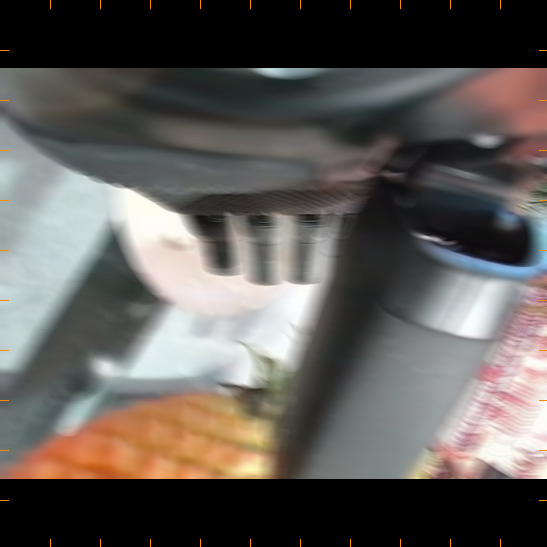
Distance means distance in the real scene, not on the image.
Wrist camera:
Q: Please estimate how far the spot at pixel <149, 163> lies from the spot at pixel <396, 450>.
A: about 7.2 cm
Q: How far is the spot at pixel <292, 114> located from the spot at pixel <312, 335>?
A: about 3.9 cm
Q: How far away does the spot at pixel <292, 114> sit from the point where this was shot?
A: about 4.7 cm
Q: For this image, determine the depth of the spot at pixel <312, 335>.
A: about 6.4 cm
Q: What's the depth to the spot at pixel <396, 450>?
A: about 6.1 cm
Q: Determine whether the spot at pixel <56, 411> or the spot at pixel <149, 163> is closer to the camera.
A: the spot at pixel <149, 163>
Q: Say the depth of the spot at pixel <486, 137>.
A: about 4.8 cm
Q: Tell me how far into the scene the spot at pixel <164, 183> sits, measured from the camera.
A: about 6.6 cm
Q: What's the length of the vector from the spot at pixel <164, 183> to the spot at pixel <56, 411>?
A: about 26.3 cm
